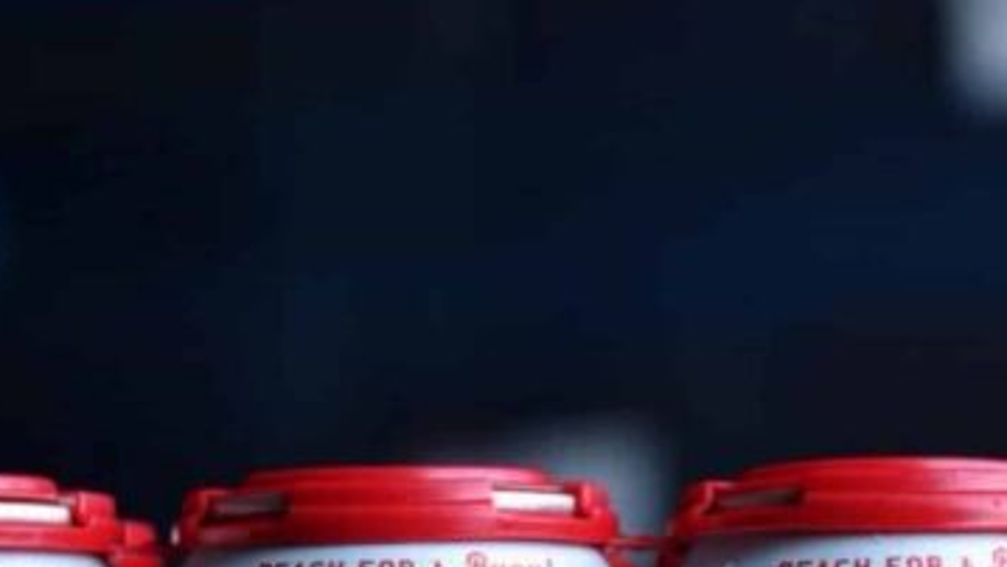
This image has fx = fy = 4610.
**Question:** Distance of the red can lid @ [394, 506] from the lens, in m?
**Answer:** 0.597

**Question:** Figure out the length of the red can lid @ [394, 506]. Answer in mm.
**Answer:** 56

